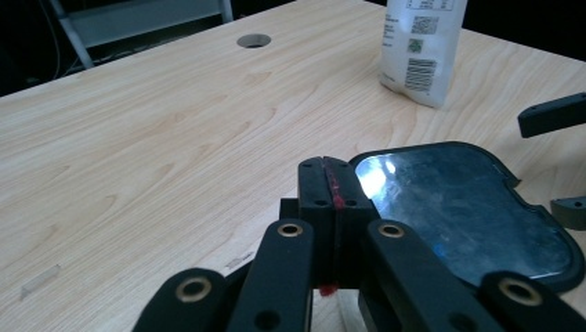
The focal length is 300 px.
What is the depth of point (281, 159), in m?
0.262
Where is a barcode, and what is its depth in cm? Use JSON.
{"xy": [420, 67], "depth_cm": 29.1}
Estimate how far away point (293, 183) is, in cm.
24.2
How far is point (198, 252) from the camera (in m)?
0.201
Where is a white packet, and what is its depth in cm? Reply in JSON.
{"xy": [423, 21], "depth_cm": 26.9}
